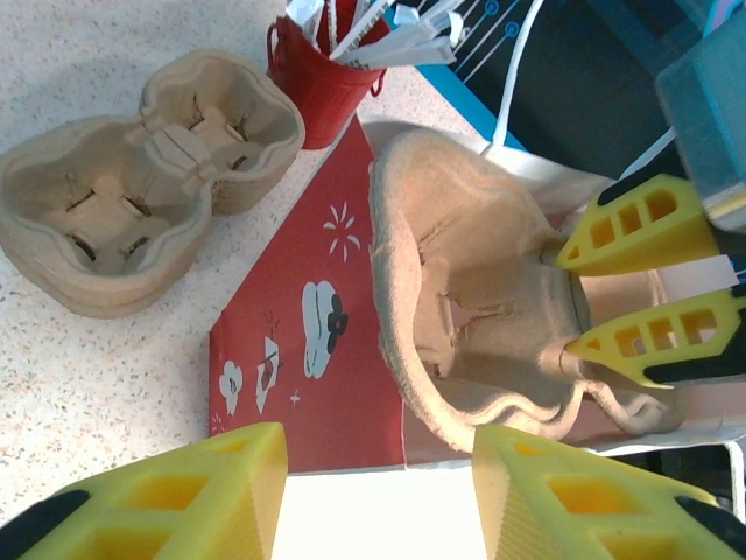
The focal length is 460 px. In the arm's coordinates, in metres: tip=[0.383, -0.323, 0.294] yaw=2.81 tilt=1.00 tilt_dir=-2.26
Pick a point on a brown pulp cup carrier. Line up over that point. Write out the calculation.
Brown pulp cup carrier: at (466, 292)
Going straight down, the gripper lands at: (194, 474)
Gap right in the image ≈ 0.070 m
Gap up in the image ≈ 0.068 m
Image right, in the arm's axes = (cos(yaw), sin(yaw)) = (cos(2.81), sin(2.81)) = (-0.946, 0.326)
Image up, in the arm's axes = (-sin(yaw), cos(yaw)) = (-0.326, -0.946)
Move = gap right × image right + gap up × image up = 0.070 × (-0.946, 0.326) + 0.068 × (-0.326, -0.946) = (-0.088, -0.042) m
Target = tip + move = (0.383, -0.323) + (-0.088, -0.042) = (0.295, -0.365) m
Length of the move = √((-0.088)² + (-0.042)²) = 0.098 m
Lined up to begin with (within 0.02 m)? 0.098 ≥ 0.02, so no
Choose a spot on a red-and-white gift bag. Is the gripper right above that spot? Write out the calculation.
Red-and-white gift bag: at (315, 338)
Going straight down, the gripper lands at: (194, 474)
Gap right in the image ≈ 0.008 m
Gap up in the image ≈ 0.043 m
Image right, in the arm's axes = (cos(yaw), sin(yaw)) = (cos(2.81), sin(2.81)) = (-0.946, 0.326)
Image up, in the arm's axes = (-sin(yaw), cos(yaw)) = (-0.326, -0.946)
Move = gap right × image right + gap up × image up = 0.008 × (-0.946, 0.326) + 0.043 × (-0.326, -0.946) = (-0.022, -0.038) m
Target = tip + move = (0.383, -0.323) + (-0.022, -0.038) = (0.361, -0.361) m
Length of the move = √((-0.022)² + (-0.038)²) = 0.044 m
Lined up (within 0.02 m)? 0.044 ≥ 0.02, so no
